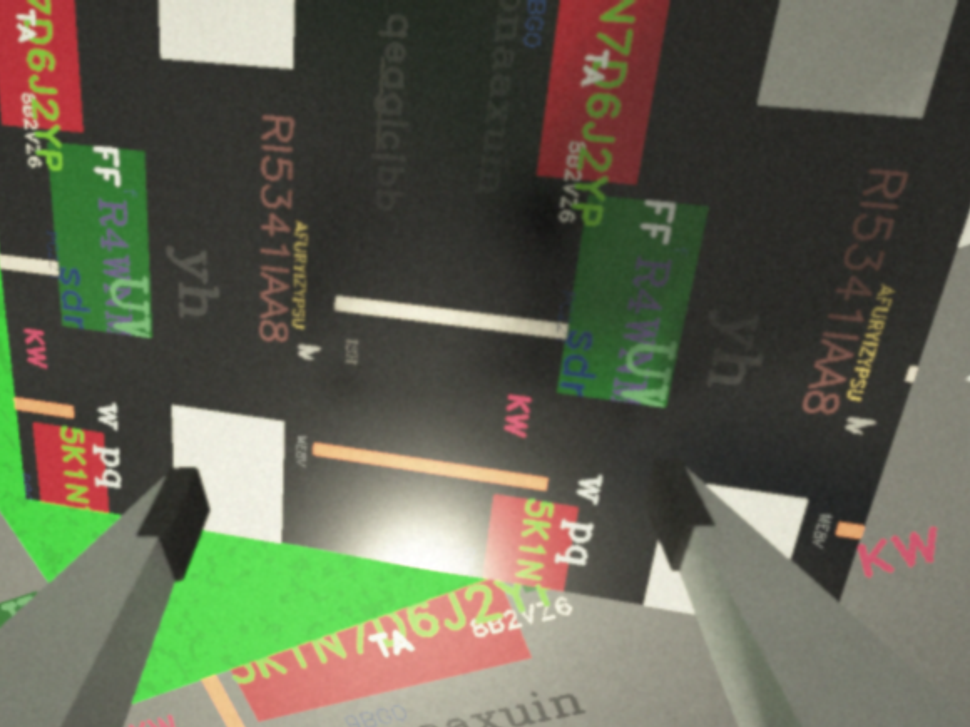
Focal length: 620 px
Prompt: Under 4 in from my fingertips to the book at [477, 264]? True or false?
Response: True.

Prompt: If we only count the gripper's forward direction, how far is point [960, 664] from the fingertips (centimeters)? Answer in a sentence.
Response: Only counting the approach direction, point [960, 664] is forward of the fingertip plane by 1 cm.

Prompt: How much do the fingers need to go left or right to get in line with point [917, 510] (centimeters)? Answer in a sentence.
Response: For the fingers to line up with point [917, 510], the hand should shift 14 cm right.

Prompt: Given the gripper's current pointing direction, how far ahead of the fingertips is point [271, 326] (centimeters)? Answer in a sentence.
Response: In the pointing direction, the distance still to close between the jaws and point [271, 326] is 5 cm.

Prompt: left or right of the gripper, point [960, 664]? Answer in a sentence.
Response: From the hand's current position, point [960, 664] is to the right.

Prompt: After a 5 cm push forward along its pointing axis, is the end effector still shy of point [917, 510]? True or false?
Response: False.

